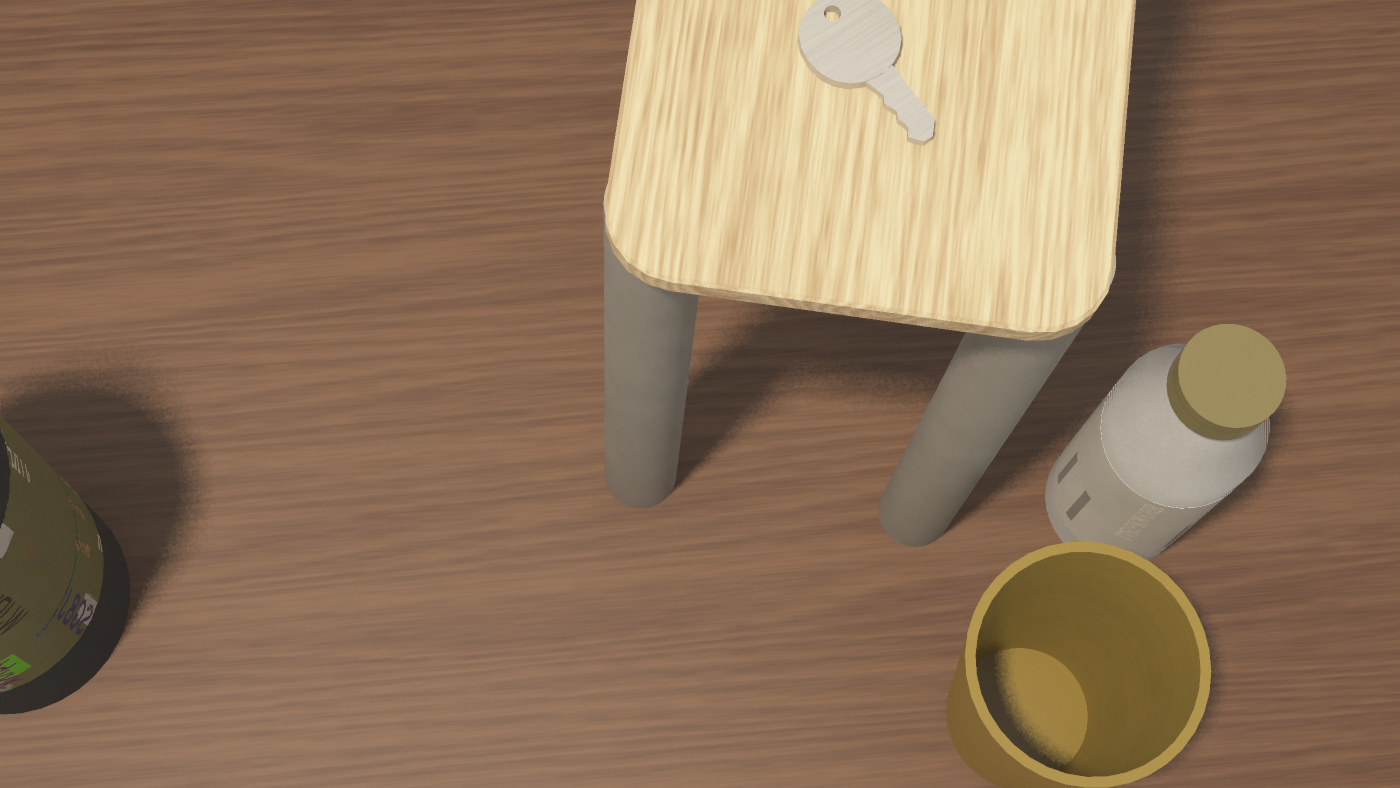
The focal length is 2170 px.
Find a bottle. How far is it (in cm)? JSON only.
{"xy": [1168, 441], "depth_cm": 61.8}
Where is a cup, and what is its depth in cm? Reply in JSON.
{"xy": [1078, 671], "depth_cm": 70.9}
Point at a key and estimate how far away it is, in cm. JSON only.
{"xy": [863, 57], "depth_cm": 50.0}
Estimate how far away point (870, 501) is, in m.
0.733
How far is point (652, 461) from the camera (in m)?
0.670
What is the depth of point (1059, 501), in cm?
71.5
